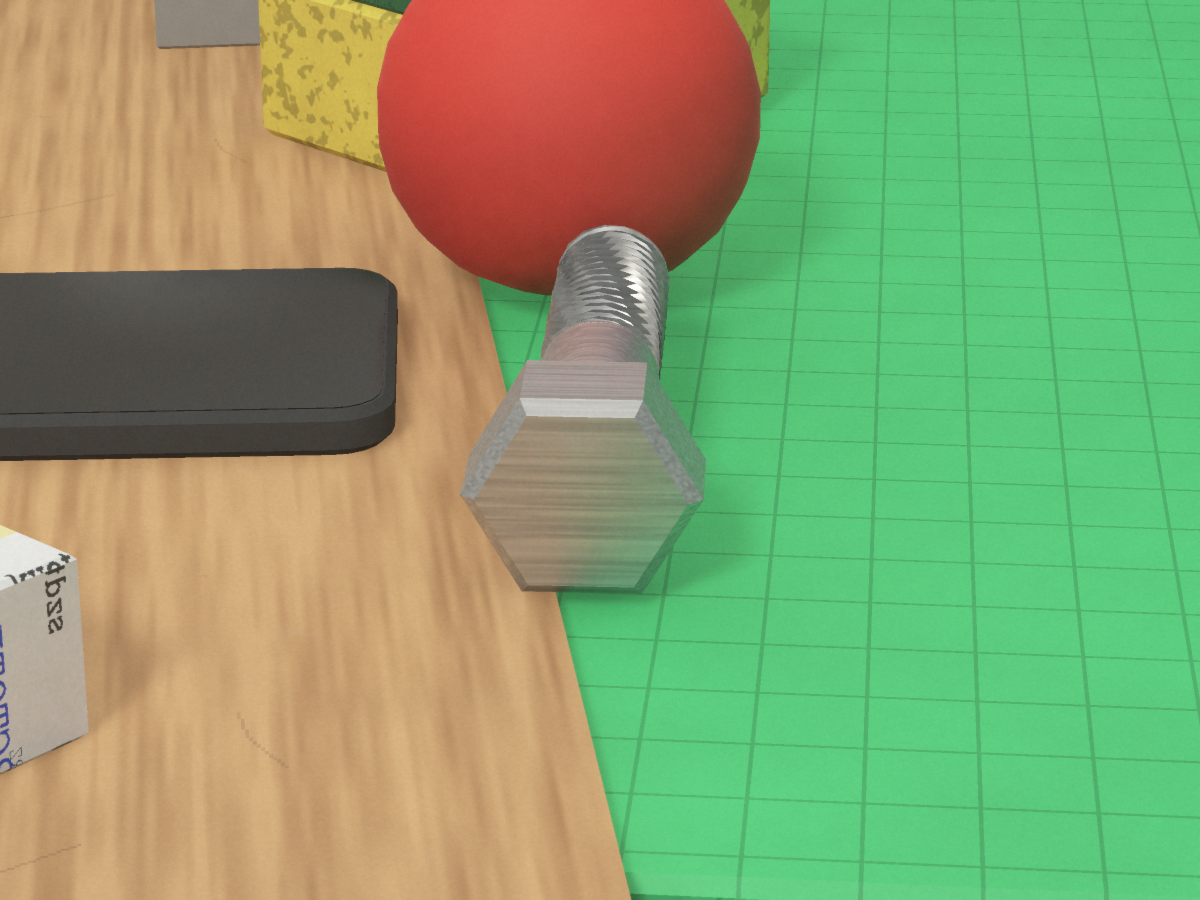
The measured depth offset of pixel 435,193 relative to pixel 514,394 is 97 mm.
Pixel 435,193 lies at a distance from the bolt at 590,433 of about 117 mm.
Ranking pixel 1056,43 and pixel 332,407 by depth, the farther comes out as pixel 1056,43.
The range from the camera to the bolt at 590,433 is 488 mm.
